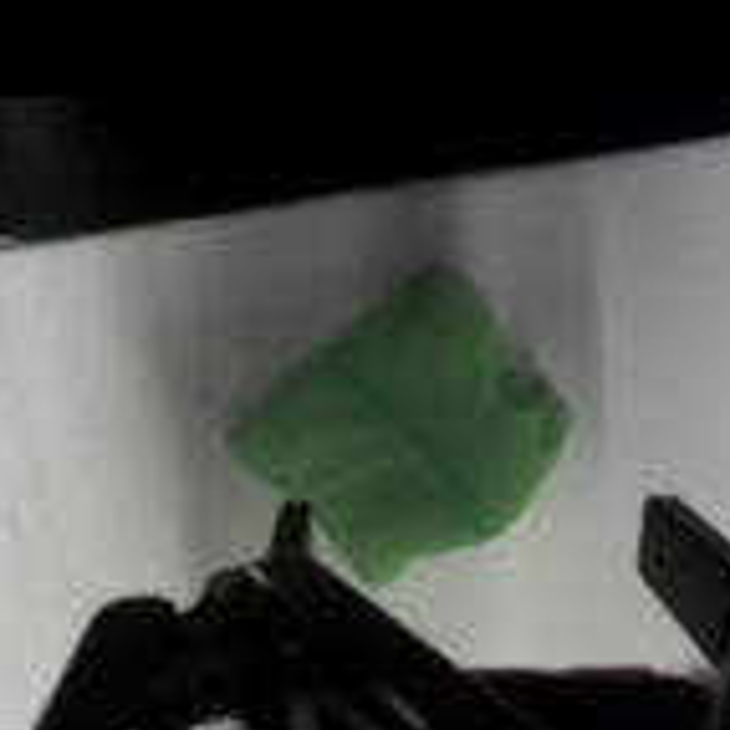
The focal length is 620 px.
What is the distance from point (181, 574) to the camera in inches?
8.61

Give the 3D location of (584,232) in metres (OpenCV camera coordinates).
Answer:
(0.078, -0.047, 0.227)

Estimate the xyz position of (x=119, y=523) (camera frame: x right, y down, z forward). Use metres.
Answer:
(-0.088, 0.057, 0.216)

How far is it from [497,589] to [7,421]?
18.8 cm

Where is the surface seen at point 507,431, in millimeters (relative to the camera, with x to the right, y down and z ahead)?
(45, 21, 193)

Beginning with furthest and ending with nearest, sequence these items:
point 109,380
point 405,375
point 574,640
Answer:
point 574,640
point 109,380
point 405,375

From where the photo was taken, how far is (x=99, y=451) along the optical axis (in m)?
0.214

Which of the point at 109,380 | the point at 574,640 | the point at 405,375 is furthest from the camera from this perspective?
the point at 574,640

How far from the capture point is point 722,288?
233 mm

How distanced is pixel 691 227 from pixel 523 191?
0.209 feet

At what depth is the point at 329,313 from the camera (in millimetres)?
219

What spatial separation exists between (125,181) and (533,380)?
1.056m

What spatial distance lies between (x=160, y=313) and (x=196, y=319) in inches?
0.48

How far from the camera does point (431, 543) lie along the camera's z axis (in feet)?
0.624

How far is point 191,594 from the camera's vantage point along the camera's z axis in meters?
0.219

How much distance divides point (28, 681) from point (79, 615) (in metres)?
0.032

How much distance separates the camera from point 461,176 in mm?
223

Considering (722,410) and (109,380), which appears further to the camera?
(722,410)

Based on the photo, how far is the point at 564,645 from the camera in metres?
0.235

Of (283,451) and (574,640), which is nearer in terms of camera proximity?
(283,451)

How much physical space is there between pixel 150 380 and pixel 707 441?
20.7cm

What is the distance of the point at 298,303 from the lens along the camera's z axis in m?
0.218
